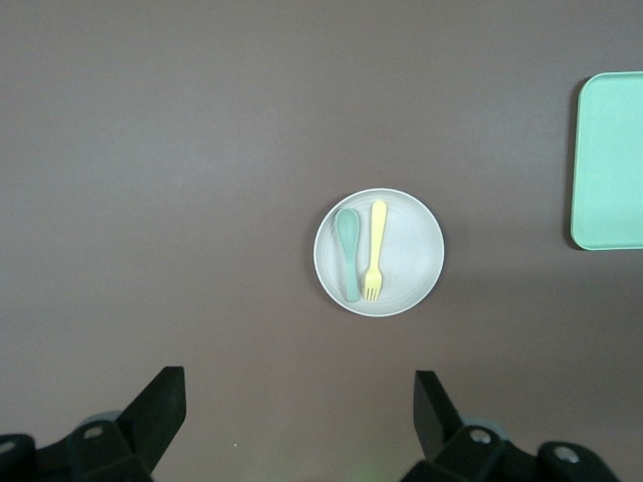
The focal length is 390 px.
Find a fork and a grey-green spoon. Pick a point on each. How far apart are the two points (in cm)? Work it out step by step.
Fork: at (378, 211), depth: about 59.7 cm
Grey-green spoon: at (347, 221), depth: about 59.2 cm
Gap across the image: about 5.0 cm
Depth gap = 59.7 - 59.2 = 0.5 cm
Total distance = sqrt(gap across the image^2 + depth gap^2) = sqrt(5.0^2 + 0.5^2) = 5.0 cm
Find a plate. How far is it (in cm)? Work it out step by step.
Position in the image: (412, 256)
Edge pixels: (313, 252), (443, 252)
Apparent size = 443 - 313 = 130 px
Physical size: about 20.1 cm
Distance from the camera = focal length * physical size / apparent size = 390 * 20.1 / 130 = 60.3 cm
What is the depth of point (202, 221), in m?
0.61
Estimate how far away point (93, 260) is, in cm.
61.8
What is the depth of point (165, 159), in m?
0.60
